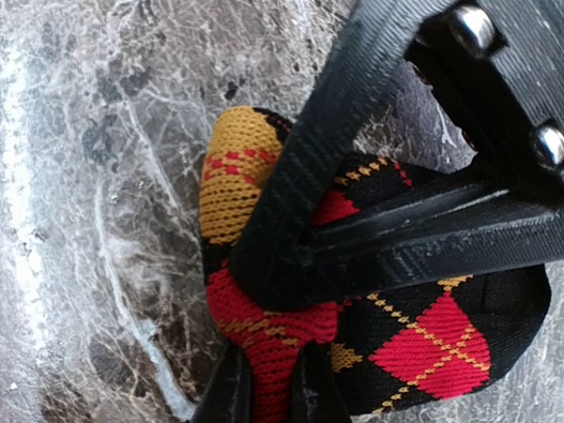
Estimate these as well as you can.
The distance from the camera to the point at (439, 417) comes out to 12.3 cm.
The distance from the camera to the point at (163, 295) comes out to 8.6 cm.
The distance from the camera to the point at (353, 179) comes out to 9.6 cm.
The distance from the camera to the point at (1, 35) comes out to 7.1 cm.
The distance from the camera to the point at (562, 78) comes out to 3.9 cm.
The distance from the camera to the point at (193, 1) comes out to 9.3 cm.
The point at (23, 241) has a depth from the camera of 7.3 cm.
The actual distance between the point at (193, 1) and the point at (23, 241) is close to 8.0 cm.
